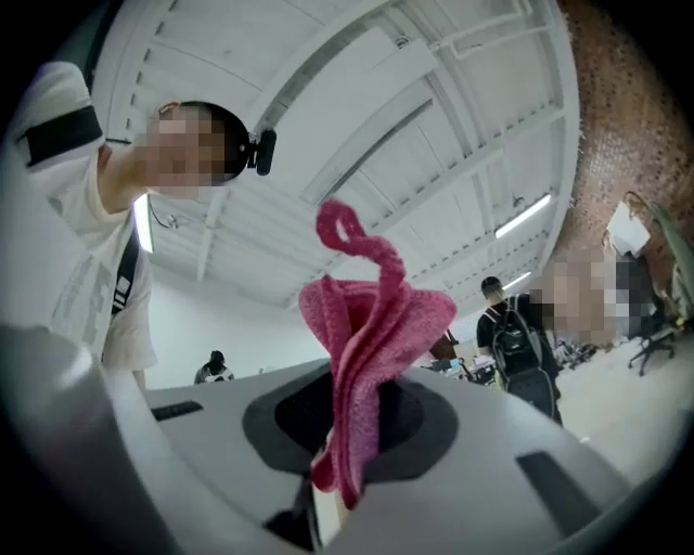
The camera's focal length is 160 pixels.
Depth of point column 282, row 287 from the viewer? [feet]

10.2

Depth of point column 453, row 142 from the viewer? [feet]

4.3

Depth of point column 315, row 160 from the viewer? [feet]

3.8

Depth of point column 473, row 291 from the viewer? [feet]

15.1

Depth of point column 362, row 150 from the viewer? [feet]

3.8

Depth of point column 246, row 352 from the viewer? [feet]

7.8

